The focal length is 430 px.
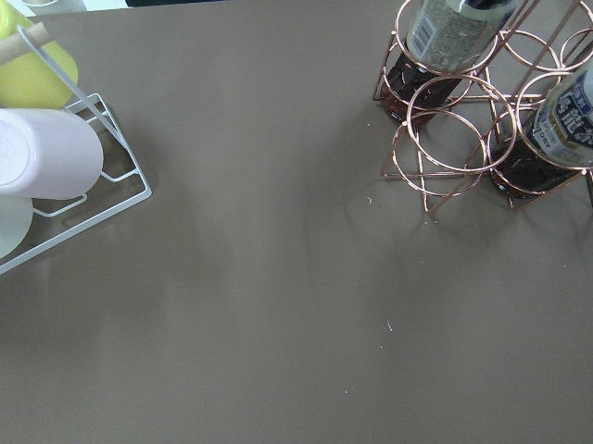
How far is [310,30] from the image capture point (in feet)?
1.65

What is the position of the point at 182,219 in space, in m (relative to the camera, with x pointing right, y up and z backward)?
(-0.117, 0.005, -0.441)

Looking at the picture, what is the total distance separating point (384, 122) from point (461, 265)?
0.17 m

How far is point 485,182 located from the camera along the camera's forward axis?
1.476 feet

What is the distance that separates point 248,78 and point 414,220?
241 millimetres

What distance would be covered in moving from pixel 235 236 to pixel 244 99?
15.7 centimetres

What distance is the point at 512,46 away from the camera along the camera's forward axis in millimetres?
494

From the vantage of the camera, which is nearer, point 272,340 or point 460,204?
point 272,340

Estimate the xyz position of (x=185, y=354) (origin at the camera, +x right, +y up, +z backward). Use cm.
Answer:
(-10.5, -12.3, -40.6)

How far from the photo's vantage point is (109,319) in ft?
1.36

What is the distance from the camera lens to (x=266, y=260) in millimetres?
429

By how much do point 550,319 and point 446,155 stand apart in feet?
0.62

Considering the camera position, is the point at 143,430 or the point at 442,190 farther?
the point at 442,190

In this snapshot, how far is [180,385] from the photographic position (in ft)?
1.31

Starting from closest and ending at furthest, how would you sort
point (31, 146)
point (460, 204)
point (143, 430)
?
point (31, 146), point (143, 430), point (460, 204)

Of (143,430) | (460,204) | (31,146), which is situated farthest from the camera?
(460,204)

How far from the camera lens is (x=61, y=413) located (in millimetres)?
393

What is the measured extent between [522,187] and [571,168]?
0.200ft

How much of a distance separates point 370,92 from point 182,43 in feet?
0.73

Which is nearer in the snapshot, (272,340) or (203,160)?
(272,340)

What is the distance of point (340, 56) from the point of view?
1.614 feet

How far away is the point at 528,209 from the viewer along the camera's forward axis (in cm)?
44.2

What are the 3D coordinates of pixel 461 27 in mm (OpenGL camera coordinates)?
(118, 141, -307)
